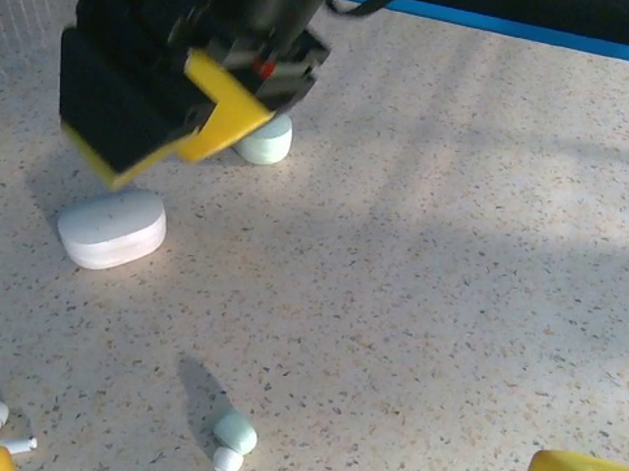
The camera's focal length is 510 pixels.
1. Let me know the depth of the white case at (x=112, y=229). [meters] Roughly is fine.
0.27 m
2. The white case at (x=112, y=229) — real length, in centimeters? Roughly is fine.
6 cm
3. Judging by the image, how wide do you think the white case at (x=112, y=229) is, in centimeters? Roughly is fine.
4 cm
